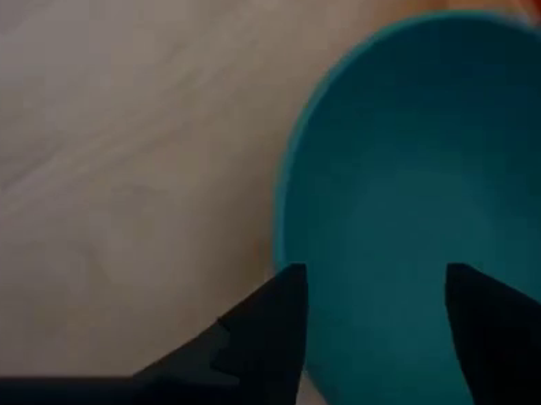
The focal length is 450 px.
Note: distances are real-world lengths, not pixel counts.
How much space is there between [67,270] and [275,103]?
10.2 cm

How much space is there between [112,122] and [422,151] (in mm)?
123

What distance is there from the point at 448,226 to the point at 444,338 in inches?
1.87

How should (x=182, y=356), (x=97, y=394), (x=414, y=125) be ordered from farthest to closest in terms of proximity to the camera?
(x=414, y=125)
(x=182, y=356)
(x=97, y=394)

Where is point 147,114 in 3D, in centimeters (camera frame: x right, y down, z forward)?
(-4.6, -3.3, 17.6)

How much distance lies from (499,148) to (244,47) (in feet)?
0.392

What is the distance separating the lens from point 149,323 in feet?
0.524

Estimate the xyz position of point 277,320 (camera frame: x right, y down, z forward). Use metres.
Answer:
(0.001, 0.020, 0.074)

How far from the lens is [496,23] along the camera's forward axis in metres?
0.150

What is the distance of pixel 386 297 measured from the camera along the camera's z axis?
0.562ft

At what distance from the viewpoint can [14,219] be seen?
15.6 centimetres

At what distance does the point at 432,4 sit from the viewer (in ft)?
0.774

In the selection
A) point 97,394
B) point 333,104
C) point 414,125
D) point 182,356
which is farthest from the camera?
point 414,125

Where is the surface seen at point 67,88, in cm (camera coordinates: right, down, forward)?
(-7.2, -4.1, 17.0)

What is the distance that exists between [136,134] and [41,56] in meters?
0.041

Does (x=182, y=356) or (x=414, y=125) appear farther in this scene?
(x=414, y=125)

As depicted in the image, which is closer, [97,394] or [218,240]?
[97,394]

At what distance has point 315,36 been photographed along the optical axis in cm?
20.7

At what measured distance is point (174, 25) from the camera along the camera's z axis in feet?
0.615

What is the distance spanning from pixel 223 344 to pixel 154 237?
0.106 meters

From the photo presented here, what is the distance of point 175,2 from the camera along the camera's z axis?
19.0 centimetres

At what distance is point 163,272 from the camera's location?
6.48 inches

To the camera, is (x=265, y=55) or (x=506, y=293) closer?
(x=506, y=293)
